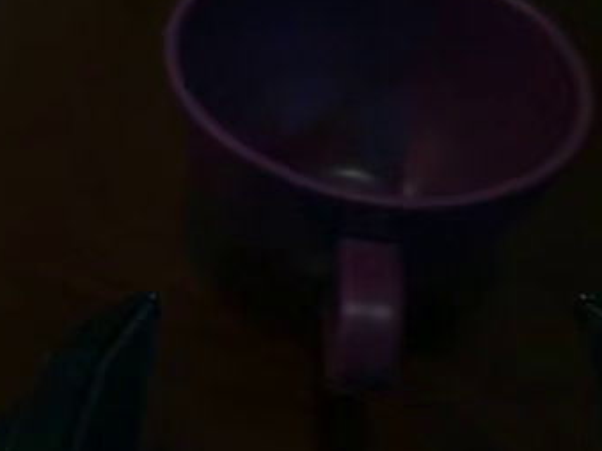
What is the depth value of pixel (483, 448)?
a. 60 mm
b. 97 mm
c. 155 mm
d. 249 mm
c. 155 mm
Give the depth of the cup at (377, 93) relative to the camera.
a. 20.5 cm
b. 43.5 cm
a. 20.5 cm
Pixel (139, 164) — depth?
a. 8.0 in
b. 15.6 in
a. 8.0 in
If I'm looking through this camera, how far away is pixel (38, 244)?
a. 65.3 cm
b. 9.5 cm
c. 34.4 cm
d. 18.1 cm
d. 18.1 cm
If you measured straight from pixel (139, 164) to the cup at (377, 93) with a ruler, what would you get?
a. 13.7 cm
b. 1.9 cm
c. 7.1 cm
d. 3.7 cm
c. 7.1 cm
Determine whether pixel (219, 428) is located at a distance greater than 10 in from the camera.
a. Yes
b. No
b. No
